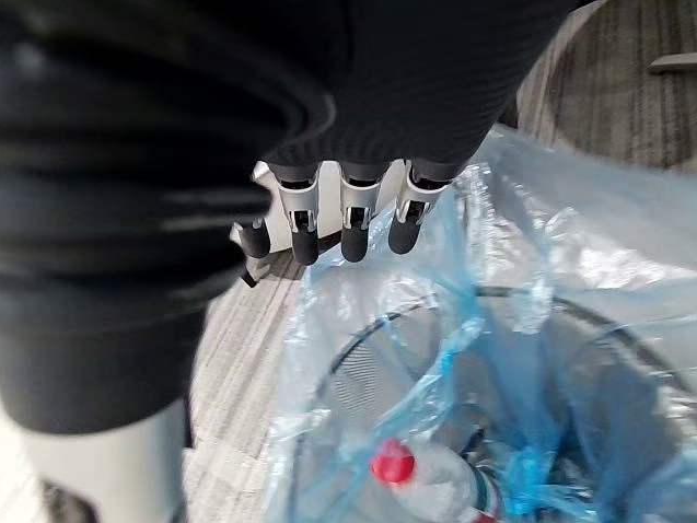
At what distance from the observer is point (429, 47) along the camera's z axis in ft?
0.172

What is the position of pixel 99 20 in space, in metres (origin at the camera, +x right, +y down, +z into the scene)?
(-0.029, -0.028, 0.038)

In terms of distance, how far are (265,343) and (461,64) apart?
0.734m

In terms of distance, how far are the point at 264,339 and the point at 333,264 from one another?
0.572 metres

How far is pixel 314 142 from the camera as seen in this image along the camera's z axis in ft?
0.242

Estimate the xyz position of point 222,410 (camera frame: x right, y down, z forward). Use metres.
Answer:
(-0.271, 0.322, 0.693)

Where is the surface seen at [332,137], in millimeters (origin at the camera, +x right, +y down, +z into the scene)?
(-4, -27, 73)

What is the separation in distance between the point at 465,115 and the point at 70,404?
88 mm

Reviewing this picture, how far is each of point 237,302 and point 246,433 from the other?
0.354m

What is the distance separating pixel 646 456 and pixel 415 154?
0.195 metres

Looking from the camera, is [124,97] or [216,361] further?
[216,361]

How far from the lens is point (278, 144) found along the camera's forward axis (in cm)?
6.3

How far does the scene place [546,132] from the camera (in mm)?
595

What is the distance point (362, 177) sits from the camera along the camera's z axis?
99 mm

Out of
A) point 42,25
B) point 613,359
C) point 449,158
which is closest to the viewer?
point 42,25

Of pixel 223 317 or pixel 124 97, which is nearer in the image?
pixel 124 97

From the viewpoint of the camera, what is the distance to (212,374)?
2.542ft

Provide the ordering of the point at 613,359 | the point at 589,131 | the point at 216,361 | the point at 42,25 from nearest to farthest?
the point at 42,25, the point at 613,359, the point at 589,131, the point at 216,361

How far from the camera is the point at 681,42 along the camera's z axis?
53.1cm

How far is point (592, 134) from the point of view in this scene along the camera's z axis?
543 mm

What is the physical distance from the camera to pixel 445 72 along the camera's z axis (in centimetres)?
5.8

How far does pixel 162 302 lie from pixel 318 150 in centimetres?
4.7

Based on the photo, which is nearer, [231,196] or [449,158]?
[231,196]
